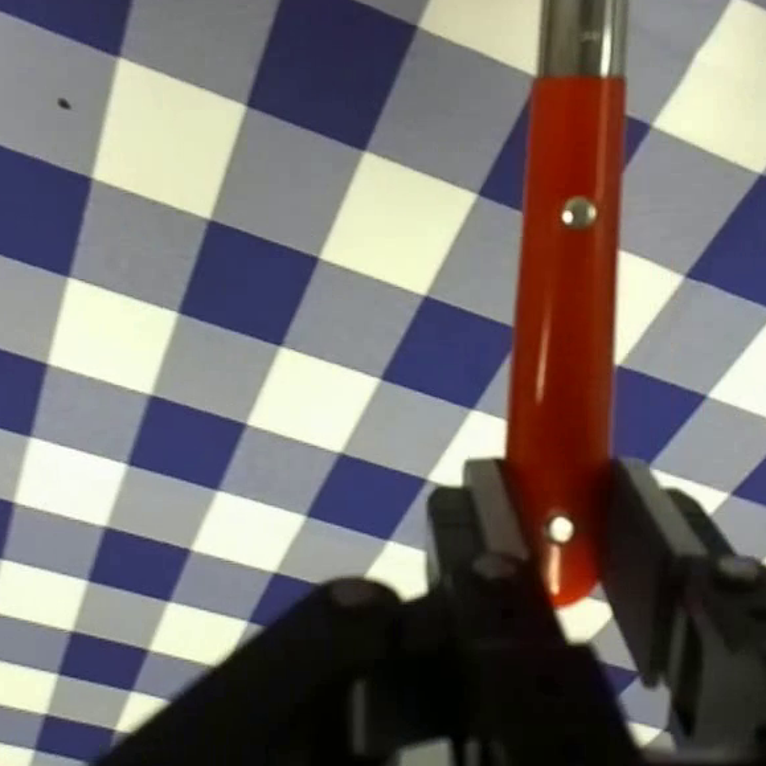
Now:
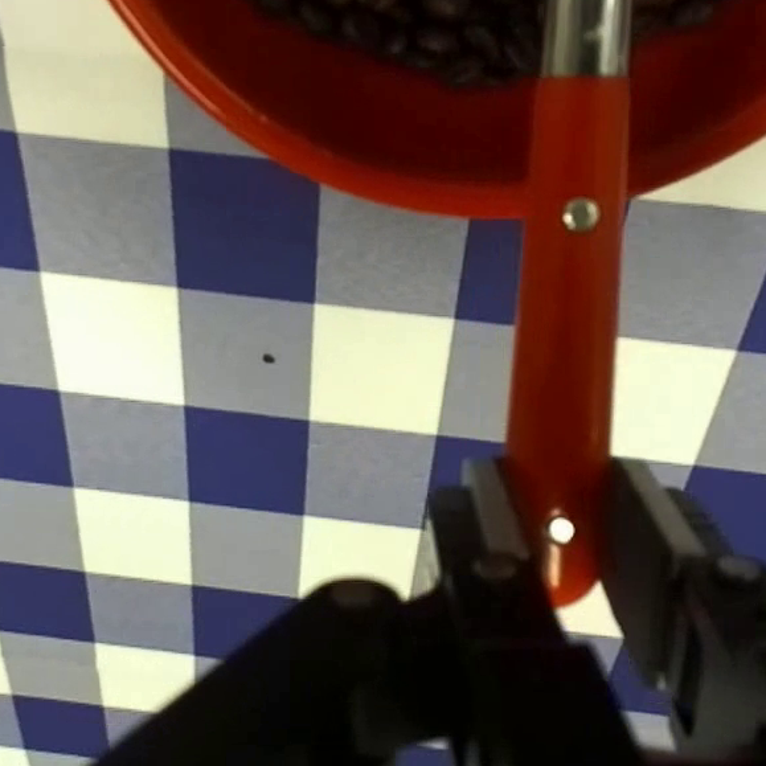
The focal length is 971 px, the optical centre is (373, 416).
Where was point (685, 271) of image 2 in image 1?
[453, 111]
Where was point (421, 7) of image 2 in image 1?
out of view
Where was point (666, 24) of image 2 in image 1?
out of view
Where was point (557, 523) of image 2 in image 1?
moved
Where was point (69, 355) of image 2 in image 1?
out of view
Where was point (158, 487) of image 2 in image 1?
out of view
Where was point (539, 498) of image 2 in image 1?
on the gripper
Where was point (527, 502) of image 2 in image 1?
on the gripper
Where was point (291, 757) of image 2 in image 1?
on the gripper
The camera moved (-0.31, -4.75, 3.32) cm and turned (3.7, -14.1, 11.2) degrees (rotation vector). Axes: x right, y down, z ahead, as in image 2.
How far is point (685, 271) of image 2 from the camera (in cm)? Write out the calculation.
Match in image 1: (453, 111)
Lens distortion: small
Corrected for the turn = (453, 111) rotated by (-3.7, 14.1, -11.2) degrees = (640, 133)
Shift in y = 133 - 271 = -138 px
Pixels from centre = 133 - 416 = -283 px
Depth = (focal length · move down - pixels from centre · move ahead) / shift = (971 · (-4.75) - (-283) · 3.32) / (-138) = (-4612.25 - (-939.56)) / (-138) = -3672.69 / (-138) = 26.6 cm
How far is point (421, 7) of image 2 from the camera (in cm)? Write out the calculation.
Match in image 1: out of view, so can't triangulate
Estimated depth ≈ 20.6 cm
